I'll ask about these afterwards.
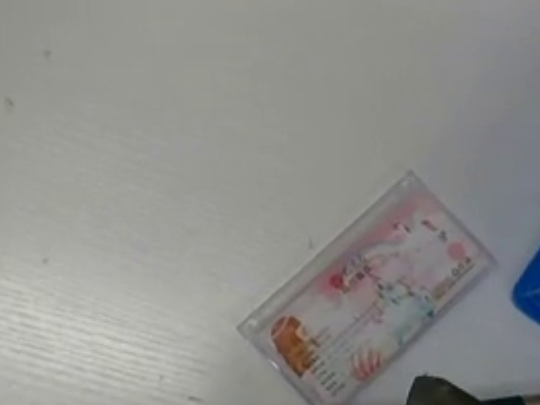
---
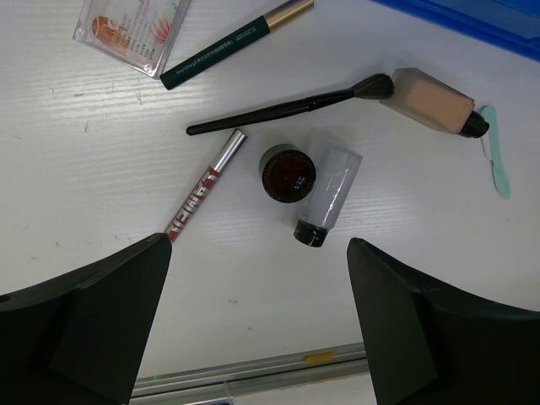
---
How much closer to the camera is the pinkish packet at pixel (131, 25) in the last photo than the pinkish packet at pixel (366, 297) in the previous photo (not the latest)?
150 millimeters
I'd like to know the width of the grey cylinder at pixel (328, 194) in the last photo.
30 millimeters
